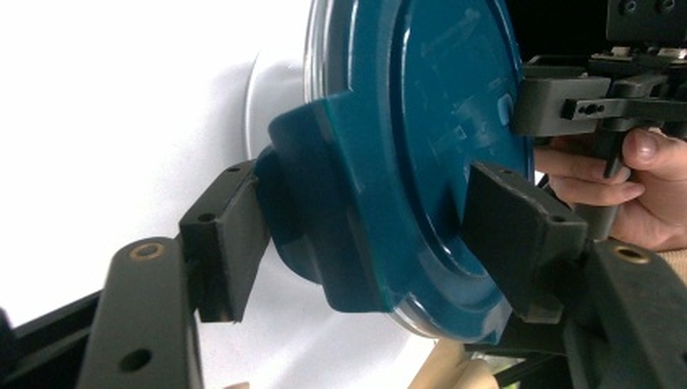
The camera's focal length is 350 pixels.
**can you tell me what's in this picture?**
a dark gripper is closed around a teal plastic lid with a clear container under it, over a white surface, with a person's hand at the right.

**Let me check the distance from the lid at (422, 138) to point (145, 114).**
9.4 cm

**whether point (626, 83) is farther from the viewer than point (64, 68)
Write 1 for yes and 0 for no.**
1

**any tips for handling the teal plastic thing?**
grip it firmly but don't squeeze too hard, since the smooth plastic could slip or pop loose.

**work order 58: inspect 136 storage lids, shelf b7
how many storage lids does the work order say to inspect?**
it says to inspect 136 storage lids.

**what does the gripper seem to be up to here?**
it looks like it's gripping a container by its teal lid, maybe to move it or to take the lid off or put it on.

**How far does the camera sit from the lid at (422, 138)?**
10.7 cm

